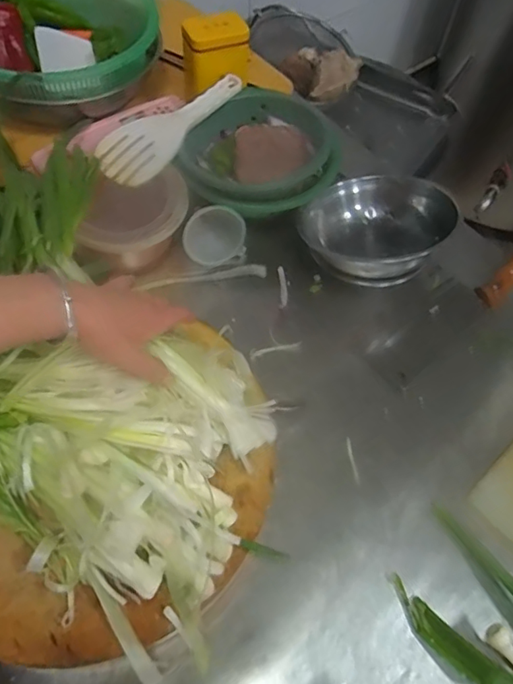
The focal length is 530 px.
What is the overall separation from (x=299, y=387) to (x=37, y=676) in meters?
0.381

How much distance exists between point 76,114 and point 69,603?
0.644m

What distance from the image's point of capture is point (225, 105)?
30.41 inches

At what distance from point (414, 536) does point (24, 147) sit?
75.8cm

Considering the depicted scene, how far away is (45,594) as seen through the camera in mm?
445

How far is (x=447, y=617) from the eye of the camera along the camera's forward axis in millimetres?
523

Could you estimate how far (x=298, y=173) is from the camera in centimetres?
69.5

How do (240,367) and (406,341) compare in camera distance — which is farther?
(406,341)

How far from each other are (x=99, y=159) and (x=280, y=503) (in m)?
0.486

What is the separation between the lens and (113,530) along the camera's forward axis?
1.380ft

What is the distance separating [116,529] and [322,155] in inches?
20.47

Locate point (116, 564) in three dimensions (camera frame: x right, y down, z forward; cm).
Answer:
(-11.5, 18.2, 43.1)

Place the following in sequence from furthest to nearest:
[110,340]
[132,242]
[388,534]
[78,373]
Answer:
[132,242], [388,534], [78,373], [110,340]

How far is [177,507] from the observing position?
0.449 metres

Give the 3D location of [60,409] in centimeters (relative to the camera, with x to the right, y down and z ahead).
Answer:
(-16.4, 5.7, 44.0)

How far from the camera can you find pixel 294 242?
0.753 m

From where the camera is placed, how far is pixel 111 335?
410mm

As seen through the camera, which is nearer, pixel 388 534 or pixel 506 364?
pixel 388 534

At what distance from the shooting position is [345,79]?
109.1cm

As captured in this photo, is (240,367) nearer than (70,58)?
Yes

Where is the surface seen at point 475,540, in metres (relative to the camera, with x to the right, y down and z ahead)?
(0.229, 0.208, 0.550)

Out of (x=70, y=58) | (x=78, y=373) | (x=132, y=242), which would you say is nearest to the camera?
(x=78, y=373)

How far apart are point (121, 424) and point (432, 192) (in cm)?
47.9
